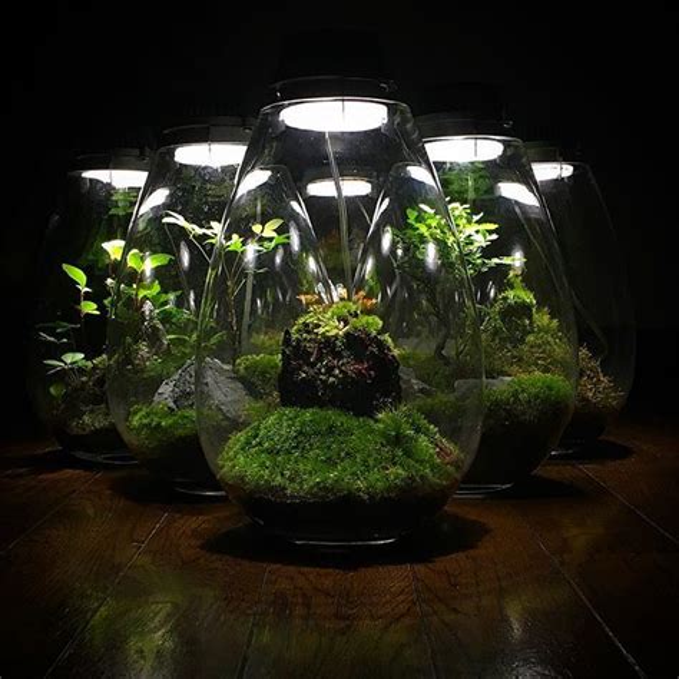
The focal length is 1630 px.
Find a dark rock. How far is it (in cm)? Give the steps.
Position in the image: (340, 373)
Edge pixels: (281, 367), (398, 377)
Size in the image = sqrt((398 - 281)**2 + (377 - 367)**2) = 117 px
Physical size ~ 6.5 cm
Depth = focal length * physical size / size in the image = 1630 * 6.5 / 117 = 90.6 cm
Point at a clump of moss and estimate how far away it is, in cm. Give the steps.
Position in the image: (340, 457)
Edge pixels: (219, 457), (457, 454)
Size in the image = sqrt((457 - 219)**2 + (457 - 454)**2) = 238 px
Physical size ~ 13.0 cm
Depth = focal length * physical size / size in the image = 1630 * 13.0 / 238 = 89.0 cm
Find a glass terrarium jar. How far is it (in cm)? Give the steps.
Position in the image: (338, 325)
Edge pixels: (334, 80), (343, 540)
Size in the image = sqrt((343 - 334)**2 + (540 - 80)**2) = 460 px
Physical size ~ 26.2 cm
Depth = focal length * physical size / size in the image = 1630 * 26.2 / 460 = 92.8 cm
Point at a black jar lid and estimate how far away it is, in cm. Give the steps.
Position in the image: (331, 88)
Edge pixels: (270, 89), (396, 86)
Size in the image = sqrt((396 - 270)**2 + (89 - 86)**2) = 126 px
Physical size ~ 7.1 cm
Depth = focal length * physical size / size in the image = 1630 * 7.1 / 126 = 91.8 cm
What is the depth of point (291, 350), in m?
0.903
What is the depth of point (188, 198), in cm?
107.4
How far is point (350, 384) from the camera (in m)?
0.888
